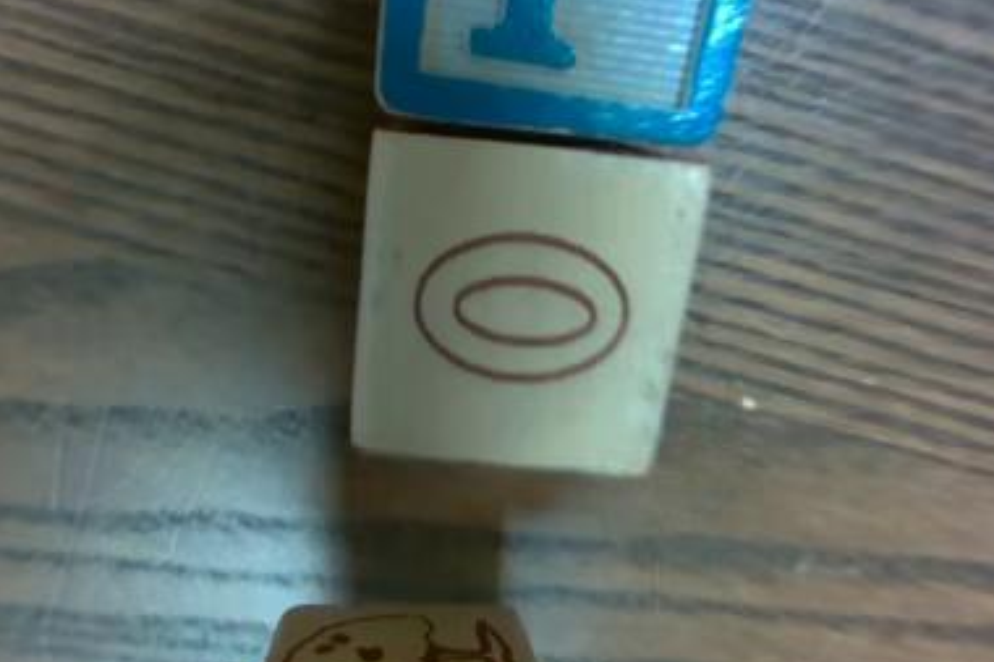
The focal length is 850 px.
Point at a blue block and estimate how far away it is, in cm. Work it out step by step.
Position in the image: (545, 37)
Edges: (380, 45), (738, 45)
Size in pixels = 738 - 380 = 358 px
Real size ≈ 3.0 cm
Distance from the camera = focal length · real size / size in pixels = 850 · 3.0 / 358 = 7.1 cm
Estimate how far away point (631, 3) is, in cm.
6.9
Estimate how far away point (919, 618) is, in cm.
12.2
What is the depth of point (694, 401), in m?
0.112
